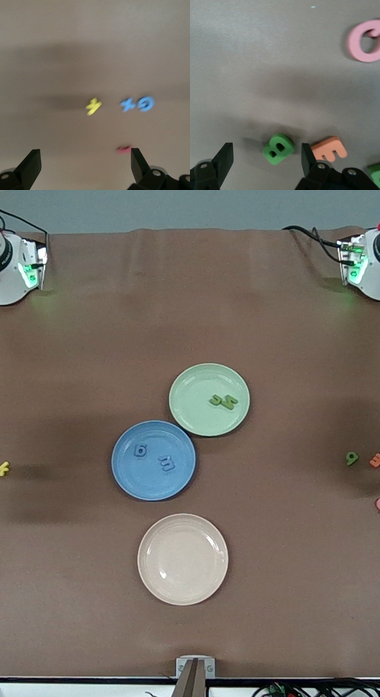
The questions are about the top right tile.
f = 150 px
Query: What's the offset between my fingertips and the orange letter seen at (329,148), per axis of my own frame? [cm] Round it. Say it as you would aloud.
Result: right by six centimetres, then up by one centimetre, then back by one centimetre
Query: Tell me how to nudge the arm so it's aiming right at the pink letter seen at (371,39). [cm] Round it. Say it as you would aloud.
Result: right by nine centimetres, then up by eleven centimetres
